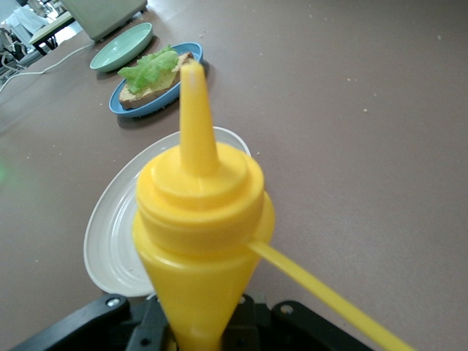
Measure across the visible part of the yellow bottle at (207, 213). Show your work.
Actual size ~ 4.1 cm
Edges: (136, 185), (270, 238)
Size in pixels = sqrt((270 - 136)**2 + (238 - 185)**2) = 144 px
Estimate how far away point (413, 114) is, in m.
0.25
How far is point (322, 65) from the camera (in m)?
0.36
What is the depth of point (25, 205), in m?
0.47
